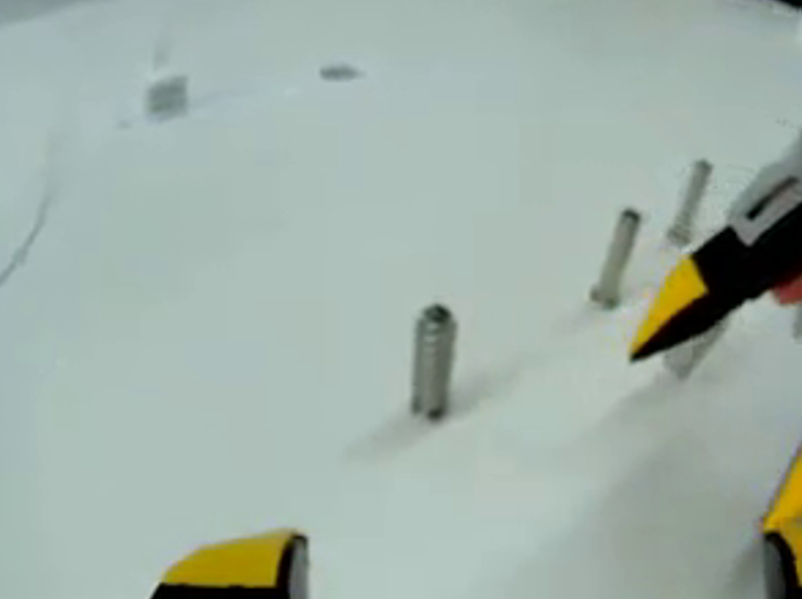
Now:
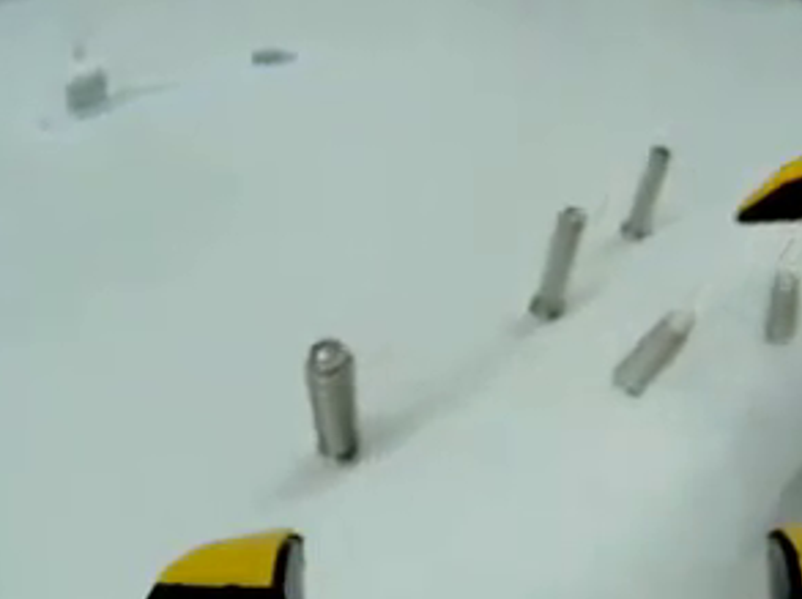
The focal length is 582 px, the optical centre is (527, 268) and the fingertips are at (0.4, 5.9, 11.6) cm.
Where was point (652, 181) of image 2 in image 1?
[695, 192]
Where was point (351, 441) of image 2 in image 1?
[442, 401]
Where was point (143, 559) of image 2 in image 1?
[206, 525]
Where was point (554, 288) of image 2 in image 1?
[611, 281]
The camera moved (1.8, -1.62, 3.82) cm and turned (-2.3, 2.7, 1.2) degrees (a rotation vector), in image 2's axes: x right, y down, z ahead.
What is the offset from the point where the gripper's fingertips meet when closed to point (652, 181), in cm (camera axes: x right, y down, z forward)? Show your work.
In image 1: (695, 192)
Lens distortion: too large to triangulate
Depth by eye ≈ 32.1 cm
Right of the camera ≈ 7.1 cm
Down from the camera ≈ -4.9 cm
From the fingertips = (right, down, depth) - fingertips = (7.1, -4.9, 32.1) - (0.4, 5.9, 11.6) = (6.7, -10.8, 20.5) cm
Between the fingers? no
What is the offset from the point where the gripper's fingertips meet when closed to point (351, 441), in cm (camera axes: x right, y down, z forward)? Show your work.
In image 1: (442, 401)
Lens distortion: too large to triangulate
Depth by eye ≈ 19.9 cm
Right of the camera ≈ -6.4 cm
Down from the camera ≈ 6.3 cm
From the fingertips = (right, down, depth) - fingertips = (-6.4, 6.3, 19.9) - (0.4, 5.9, 11.6) = (-6.8, 0.4, 8.3) cm
Between the fingers? no
